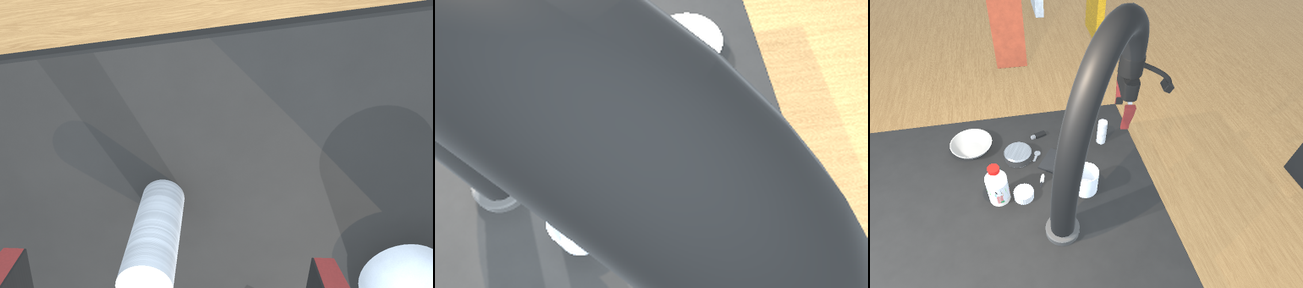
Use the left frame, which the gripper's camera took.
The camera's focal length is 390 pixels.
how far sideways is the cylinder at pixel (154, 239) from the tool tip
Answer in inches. left by 0.6
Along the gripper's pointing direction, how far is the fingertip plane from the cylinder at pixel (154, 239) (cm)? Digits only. 6.6
